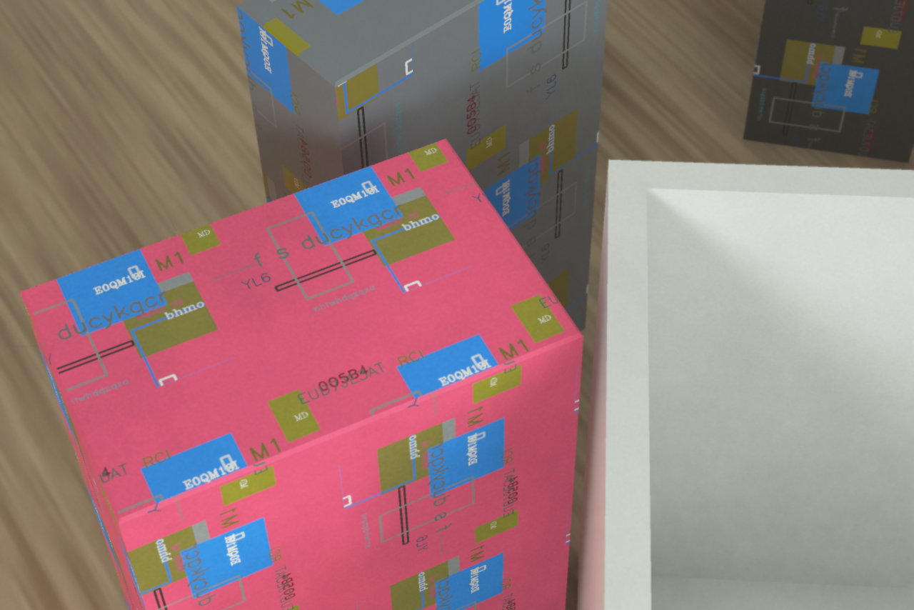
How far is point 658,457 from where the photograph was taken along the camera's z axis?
1.464 ft

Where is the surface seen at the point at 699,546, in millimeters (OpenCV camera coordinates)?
(70, 70, 480)

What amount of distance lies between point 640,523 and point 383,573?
9.1cm

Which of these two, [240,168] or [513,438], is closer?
[513,438]

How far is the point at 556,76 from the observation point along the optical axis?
45.4 cm

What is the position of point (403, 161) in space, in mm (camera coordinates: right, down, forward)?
(-12, -33, 383)

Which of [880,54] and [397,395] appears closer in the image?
[397,395]

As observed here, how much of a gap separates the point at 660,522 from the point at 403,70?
0.153m

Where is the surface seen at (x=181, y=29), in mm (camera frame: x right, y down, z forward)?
(-109, -109, 659)

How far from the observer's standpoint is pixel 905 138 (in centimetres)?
59.6

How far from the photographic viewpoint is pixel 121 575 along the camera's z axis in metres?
0.418

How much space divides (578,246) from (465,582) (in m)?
0.149

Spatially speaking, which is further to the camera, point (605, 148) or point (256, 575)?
point (605, 148)

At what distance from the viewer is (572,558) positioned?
1.648 feet

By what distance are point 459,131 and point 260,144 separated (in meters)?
0.054

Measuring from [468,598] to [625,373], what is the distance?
0.102 metres

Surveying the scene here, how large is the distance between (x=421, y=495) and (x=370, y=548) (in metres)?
0.018

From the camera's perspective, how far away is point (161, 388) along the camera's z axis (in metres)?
0.343

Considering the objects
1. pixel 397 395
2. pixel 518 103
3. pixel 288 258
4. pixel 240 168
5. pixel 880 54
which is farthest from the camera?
pixel 240 168

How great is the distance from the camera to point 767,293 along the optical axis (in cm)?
39.1

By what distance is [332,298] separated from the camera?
35.7 cm

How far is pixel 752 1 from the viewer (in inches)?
26.14

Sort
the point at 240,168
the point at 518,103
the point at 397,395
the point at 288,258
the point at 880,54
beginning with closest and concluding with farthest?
the point at 397,395 < the point at 288,258 < the point at 518,103 < the point at 880,54 < the point at 240,168
